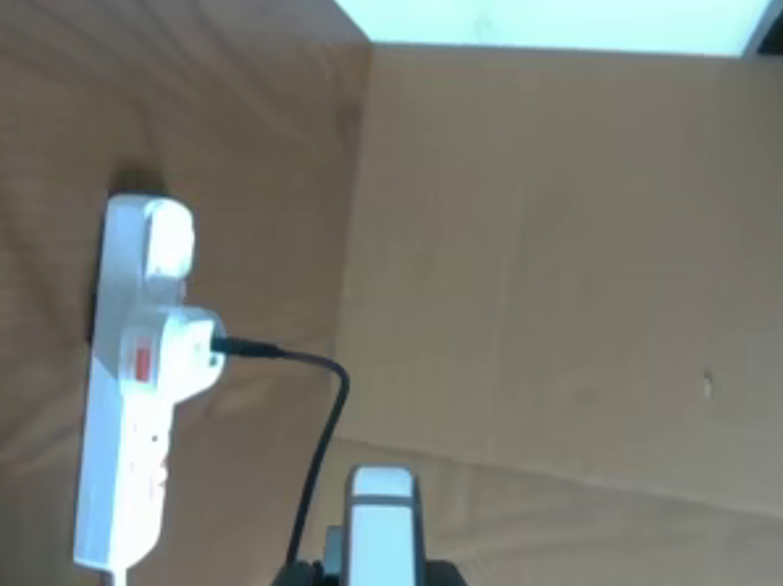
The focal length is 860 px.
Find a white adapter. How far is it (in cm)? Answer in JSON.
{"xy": [153, 366], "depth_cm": 43.7}
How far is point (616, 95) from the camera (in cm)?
80.2
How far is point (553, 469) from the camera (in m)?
0.81
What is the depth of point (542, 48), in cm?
82.4
